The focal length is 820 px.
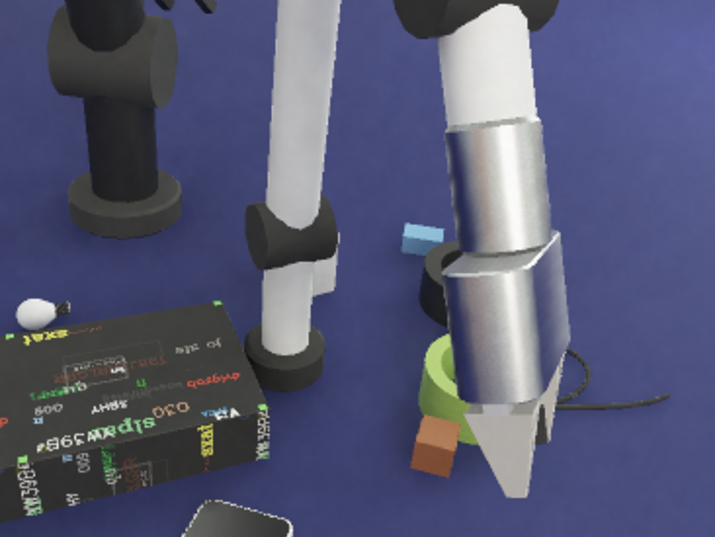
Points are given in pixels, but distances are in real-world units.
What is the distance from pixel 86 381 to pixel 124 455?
7.8 cm

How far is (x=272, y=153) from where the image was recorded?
0.653m

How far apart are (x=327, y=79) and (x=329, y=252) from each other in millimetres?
160

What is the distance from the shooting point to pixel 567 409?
77.7 centimetres

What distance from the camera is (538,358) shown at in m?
0.370

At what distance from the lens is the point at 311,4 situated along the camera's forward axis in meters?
0.570

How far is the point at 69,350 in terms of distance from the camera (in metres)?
0.709

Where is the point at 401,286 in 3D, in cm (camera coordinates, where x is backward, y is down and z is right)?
(-93.1, 2.0, 5.1)

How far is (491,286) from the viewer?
36.0 cm

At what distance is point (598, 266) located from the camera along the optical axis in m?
1.005

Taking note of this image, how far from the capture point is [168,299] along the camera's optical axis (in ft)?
2.865

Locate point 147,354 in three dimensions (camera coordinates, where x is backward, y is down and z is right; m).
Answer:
(-0.713, 0.073, -0.179)

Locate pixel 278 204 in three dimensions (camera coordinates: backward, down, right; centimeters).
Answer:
(-67.2, -5.3, -6.4)

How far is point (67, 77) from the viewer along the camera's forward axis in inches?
34.31

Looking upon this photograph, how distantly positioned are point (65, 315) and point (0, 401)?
7.60 inches
